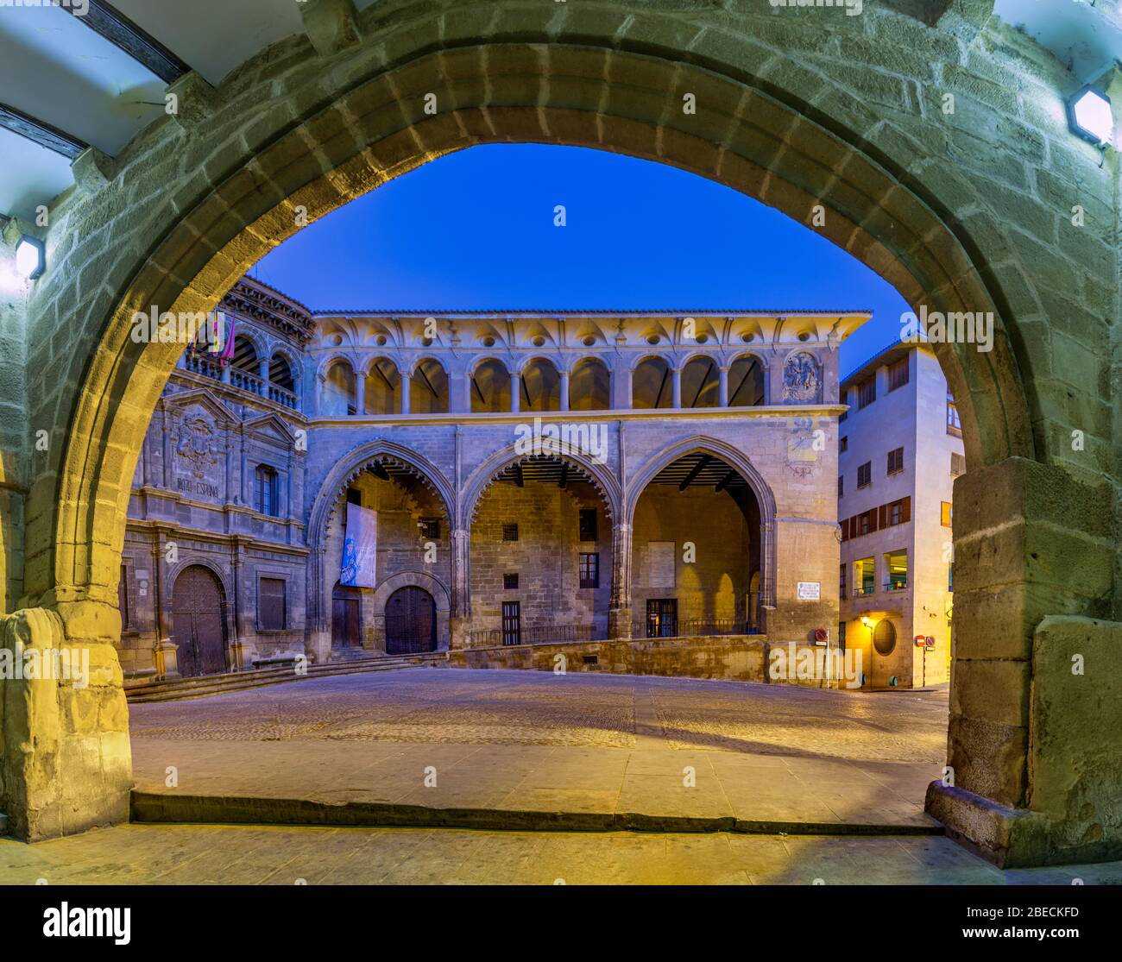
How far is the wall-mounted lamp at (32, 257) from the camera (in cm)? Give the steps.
Opposite edges: (30, 236), (30, 280)
True span ≈ 27.0 cm
Span in pixels = 280 - 236 = 44 px
Focal length ≈ 660 px
Depth = focal length × true span / span in pixels = 660 × 27.0 / 44 = 405.0 cm
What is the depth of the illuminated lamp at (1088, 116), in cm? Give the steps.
Opposite edges: (1091, 87), (1091, 142)
True span ≈ 25.9 cm
Span in pixels = 142 - 87 = 55 px
Depth = focal length × true span / span in pixels = 660 × 25.9 / 55 = 310.8 cm
